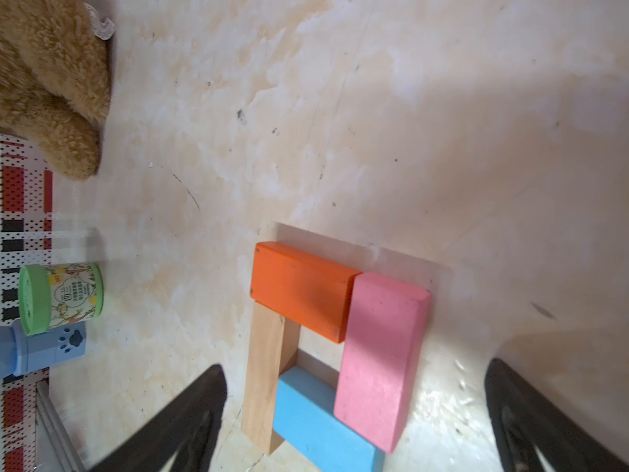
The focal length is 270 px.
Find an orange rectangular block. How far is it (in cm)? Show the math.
Position in the image: (302, 284)
Edges: (290, 319), (313, 255)
Apparent span = sqrt((313 - 290)^2 + (319 - 255)^2) = 68 px
True span: about 3.1 cm
Depth = focal length * true span / apparent span = 270 * 3.1 / 68 = 12.3 cm
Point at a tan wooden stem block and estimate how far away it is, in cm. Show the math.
Position in the image: (273, 348)
Edges: (262, 451), (277, 313)
Apparent span = sqrt((277 - 262)^2 + (451 - 313)^2) = 139 px
True span: about 7.6 cm
Depth = focal length * true span / apparent span = 270 * 7.6 / 139 = 14.8 cm
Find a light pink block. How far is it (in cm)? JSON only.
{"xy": [388, 303], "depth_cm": 10.2}
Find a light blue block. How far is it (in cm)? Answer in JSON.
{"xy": [330, 445], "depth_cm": 12.0}
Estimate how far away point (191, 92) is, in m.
0.197
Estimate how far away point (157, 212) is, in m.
0.229
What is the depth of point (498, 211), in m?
0.095
